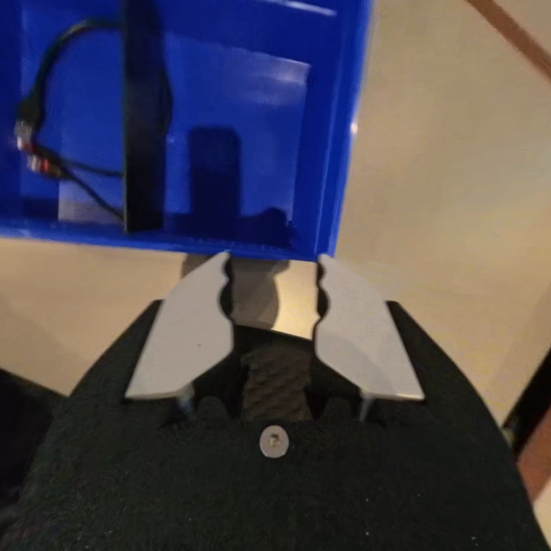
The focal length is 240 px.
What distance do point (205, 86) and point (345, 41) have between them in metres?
0.136

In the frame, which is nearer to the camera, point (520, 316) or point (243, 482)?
point (243, 482)

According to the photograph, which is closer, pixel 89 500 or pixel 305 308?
pixel 89 500

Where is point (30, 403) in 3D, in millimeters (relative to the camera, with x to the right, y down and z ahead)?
(-292, 152, 288)

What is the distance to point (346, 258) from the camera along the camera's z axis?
27.6 cm

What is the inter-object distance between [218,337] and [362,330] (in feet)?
0.152

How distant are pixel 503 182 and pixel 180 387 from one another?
398 millimetres

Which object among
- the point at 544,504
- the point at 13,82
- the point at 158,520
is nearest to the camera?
the point at 158,520

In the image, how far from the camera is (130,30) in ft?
0.536

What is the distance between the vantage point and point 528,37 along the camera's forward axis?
0.895ft

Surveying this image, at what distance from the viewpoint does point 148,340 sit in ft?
0.245

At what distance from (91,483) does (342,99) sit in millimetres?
219

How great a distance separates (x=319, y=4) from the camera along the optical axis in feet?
0.620

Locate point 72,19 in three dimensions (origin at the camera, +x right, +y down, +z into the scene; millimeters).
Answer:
(-182, -230, 216)

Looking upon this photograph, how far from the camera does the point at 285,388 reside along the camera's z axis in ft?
0.862

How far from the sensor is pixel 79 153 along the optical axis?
230mm

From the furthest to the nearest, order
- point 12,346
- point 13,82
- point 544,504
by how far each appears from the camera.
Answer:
1. point 544,504
2. point 12,346
3. point 13,82

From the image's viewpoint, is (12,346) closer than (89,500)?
No

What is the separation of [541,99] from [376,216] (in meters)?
0.240

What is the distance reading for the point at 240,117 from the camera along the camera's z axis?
244 millimetres

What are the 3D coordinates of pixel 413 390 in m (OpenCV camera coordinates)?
(0.035, 0.029, 0.062)

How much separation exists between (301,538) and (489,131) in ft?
1.315

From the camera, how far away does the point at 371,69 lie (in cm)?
25.6
